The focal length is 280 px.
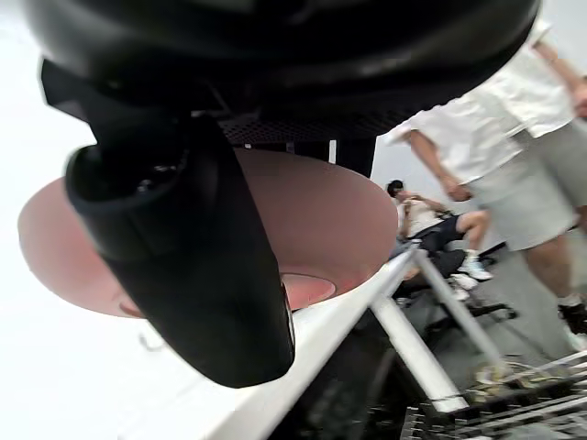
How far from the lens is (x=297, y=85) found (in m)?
0.048

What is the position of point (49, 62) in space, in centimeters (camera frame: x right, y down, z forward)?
(-4.0, -2.6, 4.4)

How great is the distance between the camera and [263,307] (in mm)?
68

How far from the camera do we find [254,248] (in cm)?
6.0

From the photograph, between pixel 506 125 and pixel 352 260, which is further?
pixel 506 125

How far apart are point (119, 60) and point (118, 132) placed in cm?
1.1

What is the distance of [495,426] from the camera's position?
43.1cm

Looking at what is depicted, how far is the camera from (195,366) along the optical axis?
8.0 cm

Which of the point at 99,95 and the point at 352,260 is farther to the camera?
the point at 352,260

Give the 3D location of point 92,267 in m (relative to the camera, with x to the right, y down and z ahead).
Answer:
(-0.076, 0.016, 0.103)

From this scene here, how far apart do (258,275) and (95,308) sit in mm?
110

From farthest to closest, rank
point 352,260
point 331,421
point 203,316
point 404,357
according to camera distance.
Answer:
1. point 404,357
2. point 331,421
3. point 352,260
4. point 203,316

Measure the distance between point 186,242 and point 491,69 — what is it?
2.56 inches

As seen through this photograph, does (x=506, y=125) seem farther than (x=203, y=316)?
Yes

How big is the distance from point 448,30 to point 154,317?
0.077 metres

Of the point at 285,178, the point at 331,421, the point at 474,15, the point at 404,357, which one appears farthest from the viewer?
the point at 404,357

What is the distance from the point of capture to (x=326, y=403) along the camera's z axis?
37.7 centimetres

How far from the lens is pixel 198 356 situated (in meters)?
0.074

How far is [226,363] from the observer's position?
3.07 inches

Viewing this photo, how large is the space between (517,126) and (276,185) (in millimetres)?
1137

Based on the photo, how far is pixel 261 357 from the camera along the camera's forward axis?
8.1 centimetres

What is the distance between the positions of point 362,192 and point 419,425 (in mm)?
564

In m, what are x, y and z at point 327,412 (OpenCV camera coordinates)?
(0.041, 0.253, 0.371)
